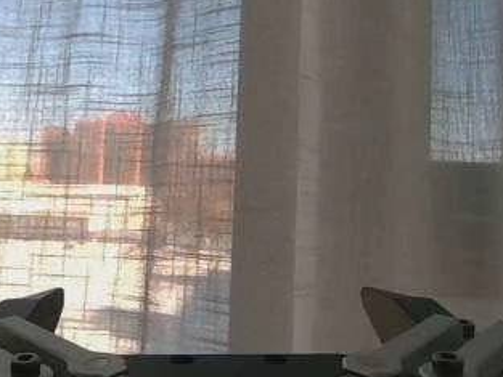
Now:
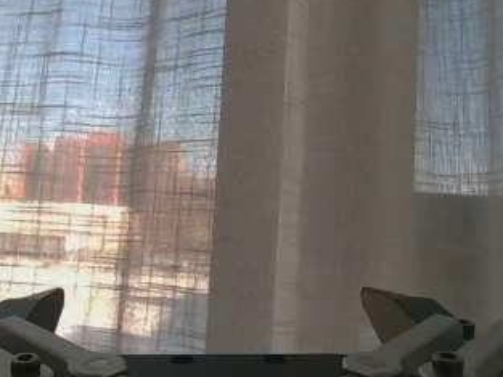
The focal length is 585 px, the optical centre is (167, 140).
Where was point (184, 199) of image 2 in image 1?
[205, 171]
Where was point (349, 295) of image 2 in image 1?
[367, 261]
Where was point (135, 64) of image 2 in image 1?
[154, 43]
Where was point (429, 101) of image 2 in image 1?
[443, 71]
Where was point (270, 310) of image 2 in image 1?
[290, 276]
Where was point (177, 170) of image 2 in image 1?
[197, 144]
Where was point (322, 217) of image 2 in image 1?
[339, 186]
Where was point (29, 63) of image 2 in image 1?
[52, 45]
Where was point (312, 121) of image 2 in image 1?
[327, 93]
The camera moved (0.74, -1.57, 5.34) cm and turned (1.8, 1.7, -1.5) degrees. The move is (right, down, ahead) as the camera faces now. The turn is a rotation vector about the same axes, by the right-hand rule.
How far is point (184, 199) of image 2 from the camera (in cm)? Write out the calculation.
In image 1: (205, 171)
Lens distortion: small
Corrected for the turn = (205, 171) rotated by (-1.8, -1.7, 1.5) degrees = (187, 190)
Parallax in y = 190 - 199 = -9 px, too small to triangulate
Estimated depth ≈ 140.0 cm
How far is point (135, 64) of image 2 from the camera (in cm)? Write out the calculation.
In image 1: (154, 43)
Lens distortion: small
Corrected for the turn = (154, 43) rotated by (-1.8, -1.7, 1.5) degrees = (139, 61)
Parallax in x = 139 - 135 = 4 px, too small to triangulate
Estimated depth ≈ 146.2 cm
